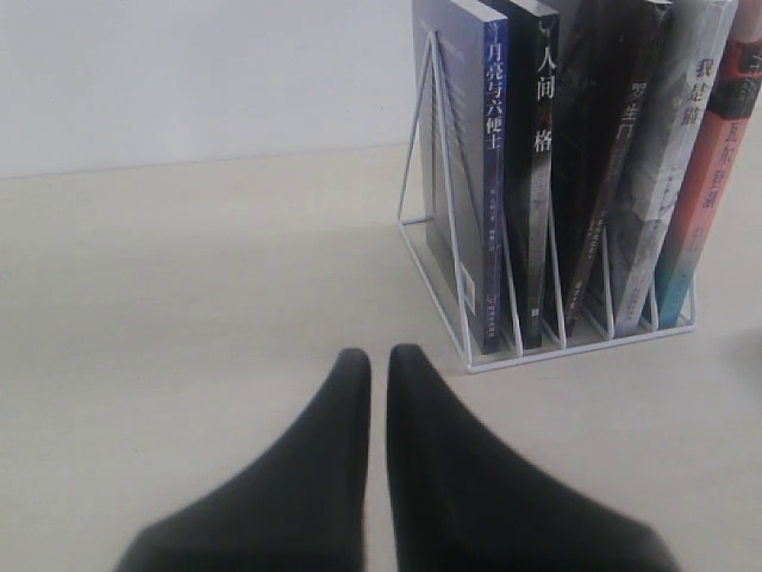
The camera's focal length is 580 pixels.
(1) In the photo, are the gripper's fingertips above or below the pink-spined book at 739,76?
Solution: below
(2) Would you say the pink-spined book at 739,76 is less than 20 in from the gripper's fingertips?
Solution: yes
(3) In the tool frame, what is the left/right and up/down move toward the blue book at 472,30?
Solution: right 1.9 in, then up 3.0 in
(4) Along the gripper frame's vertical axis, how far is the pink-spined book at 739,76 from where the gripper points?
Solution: up 2.1 in
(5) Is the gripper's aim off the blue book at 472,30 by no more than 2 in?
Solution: no
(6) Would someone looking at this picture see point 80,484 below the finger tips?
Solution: yes
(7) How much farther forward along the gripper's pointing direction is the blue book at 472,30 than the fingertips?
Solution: 9.2 in
